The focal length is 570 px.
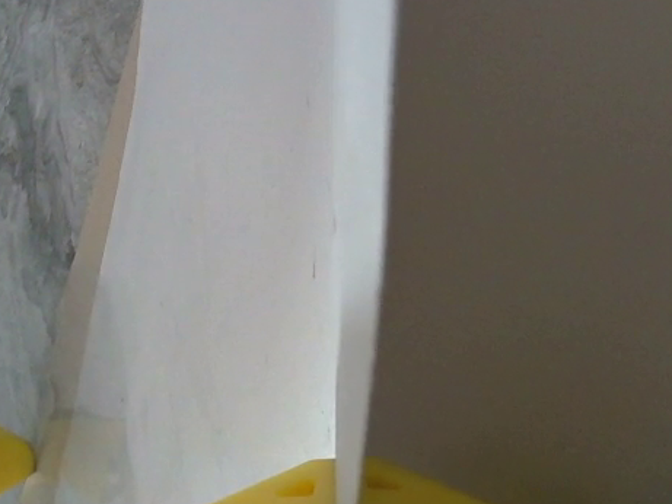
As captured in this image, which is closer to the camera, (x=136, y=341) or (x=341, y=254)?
(x=341, y=254)

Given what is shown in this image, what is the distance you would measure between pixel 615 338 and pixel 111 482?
0.186 metres

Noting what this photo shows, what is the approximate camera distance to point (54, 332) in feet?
0.859

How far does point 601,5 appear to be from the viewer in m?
0.081

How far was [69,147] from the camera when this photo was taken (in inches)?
10.60

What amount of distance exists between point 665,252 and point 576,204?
0.014 m

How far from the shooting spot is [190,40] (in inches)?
6.81

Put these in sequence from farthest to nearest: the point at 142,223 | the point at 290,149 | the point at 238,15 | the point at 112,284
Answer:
the point at 112,284 → the point at 142,223 → the point at 238,15 → the point at 290,149

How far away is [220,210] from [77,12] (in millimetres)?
192

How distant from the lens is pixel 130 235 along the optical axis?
0.628 feet

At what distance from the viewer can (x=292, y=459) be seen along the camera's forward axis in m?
0.121

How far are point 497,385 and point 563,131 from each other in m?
0.039

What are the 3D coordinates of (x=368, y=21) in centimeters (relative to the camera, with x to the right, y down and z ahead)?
(0.6, -4.7, 11.6)

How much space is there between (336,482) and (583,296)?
0.043m

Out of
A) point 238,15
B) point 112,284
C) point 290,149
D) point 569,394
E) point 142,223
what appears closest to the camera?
point 569,394

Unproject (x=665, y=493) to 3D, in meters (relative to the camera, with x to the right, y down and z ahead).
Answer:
(0.041, 0.030, 0.069)

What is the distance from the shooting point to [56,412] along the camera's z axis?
0.250m

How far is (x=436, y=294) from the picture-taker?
96 mm

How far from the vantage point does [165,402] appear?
16.6cm

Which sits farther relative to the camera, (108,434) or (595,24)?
(108,434)

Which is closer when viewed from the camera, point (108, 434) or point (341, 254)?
point (341, 254)

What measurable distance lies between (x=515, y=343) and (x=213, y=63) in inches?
4.65

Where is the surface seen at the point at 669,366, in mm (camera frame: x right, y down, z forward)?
(41, 14, 70)
